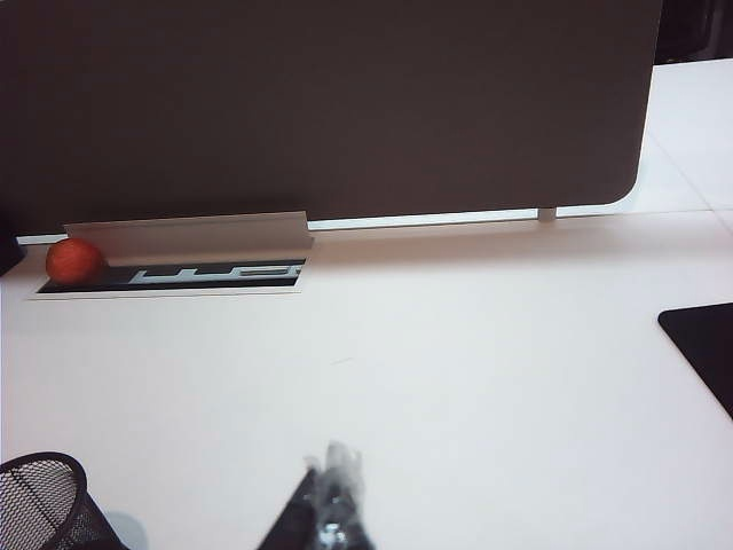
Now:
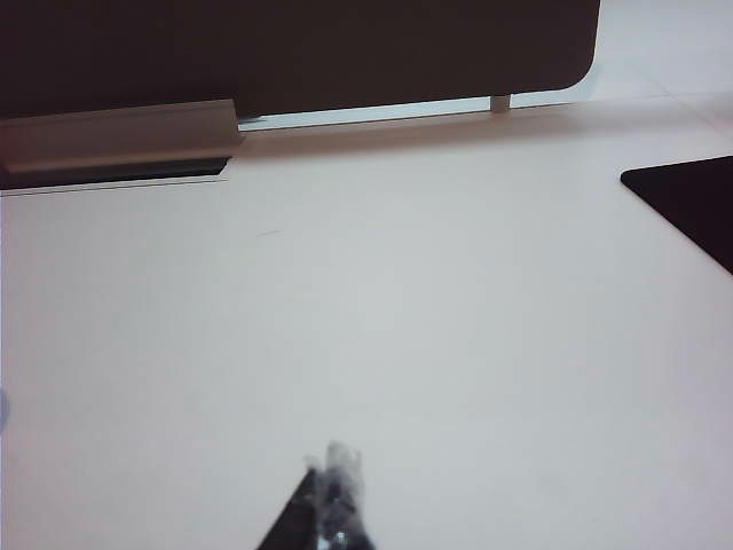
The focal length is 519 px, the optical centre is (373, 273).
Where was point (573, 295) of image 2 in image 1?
[608, 455]
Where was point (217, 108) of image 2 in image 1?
[291, 218]
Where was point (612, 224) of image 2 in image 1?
[646, 373]
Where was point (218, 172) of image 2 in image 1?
[293, 282]
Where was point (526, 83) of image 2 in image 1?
[572, 198]
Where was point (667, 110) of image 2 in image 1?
[707, 230]
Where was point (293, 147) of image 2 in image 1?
[358, 254]
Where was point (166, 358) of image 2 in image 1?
[266, 494]
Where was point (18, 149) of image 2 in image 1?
[121, 246]
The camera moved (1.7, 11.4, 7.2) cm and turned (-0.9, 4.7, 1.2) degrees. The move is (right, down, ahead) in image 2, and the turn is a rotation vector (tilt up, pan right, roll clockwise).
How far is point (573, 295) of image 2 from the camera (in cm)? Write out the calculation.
Same point in image 1: (608, 455)
Lens distortion: small
With the camera's turn undone = (608, 455) rotated by (0.9, -4.7, -1.2) degrees = (561, 436)
Disparity in y = 436 - 295 = 141 px
Pixels from centre = 436 - 273 = 163 px
Depth = (focal length * move down - pixels from centre * move ahead) / disparity = (519 * 11.4 - 163 * 7.2) / 141 = (5916.6 - 1173.6) / 141 = 4743 / 141 = 33.6 cm
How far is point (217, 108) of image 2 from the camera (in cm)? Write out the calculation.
Same point in image 1: (291, 218)
Lens distortion: small
With the camera's turn undone = (291, 218) rotated by (0.9, -4.7, -1.2) degrees = (245, 211)
Disparity in y = 211 - 108 = 103 px
Pixels from centre = 211 - 273 = -62 px
Depth = (focal length * move down - pixels from centre * move ahead) / disparity = (519 * 11.4 - (-62) * 7.2) / 103 = (5916.6 - (-446.4)) / 103 = 6363 / 103 = 61.8 cm
